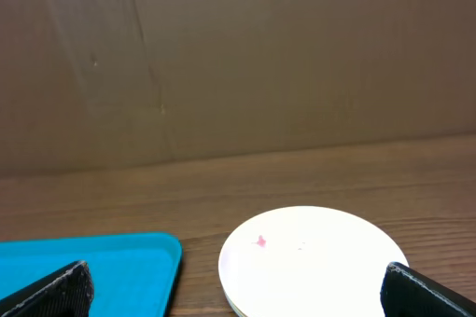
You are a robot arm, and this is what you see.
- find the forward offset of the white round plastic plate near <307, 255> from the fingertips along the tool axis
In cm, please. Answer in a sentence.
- Moving straight along its axis, the tool tip reaches the level of the white round plastic plate near <307, 255> after 18.8cm.
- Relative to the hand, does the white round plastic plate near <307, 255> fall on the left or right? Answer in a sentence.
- Relative to the gripper, the white round plastic plate near <307, 255> is on the right.
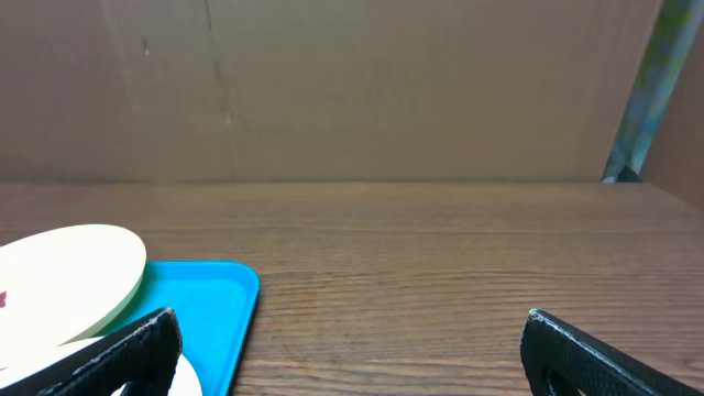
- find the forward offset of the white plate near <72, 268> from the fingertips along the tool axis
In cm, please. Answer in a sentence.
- Moving straight along its axis, the tool tip reaches the level of the white plate near <72, 268> after 24.4cm.
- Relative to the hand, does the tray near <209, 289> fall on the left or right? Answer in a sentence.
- Relative to the gripper, the tray near <209, 289> is on the left.
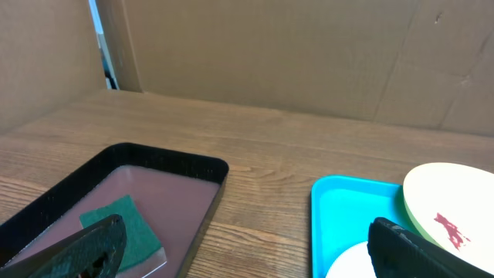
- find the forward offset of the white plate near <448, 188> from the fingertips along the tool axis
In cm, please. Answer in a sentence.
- Moving straight along its axis, the tool tip reaches the level of the white plate near <448, 188> after 21.5cm.
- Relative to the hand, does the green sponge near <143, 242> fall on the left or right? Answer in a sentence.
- Relative to the gripper, the green sponge near <143, 242> is on the left.
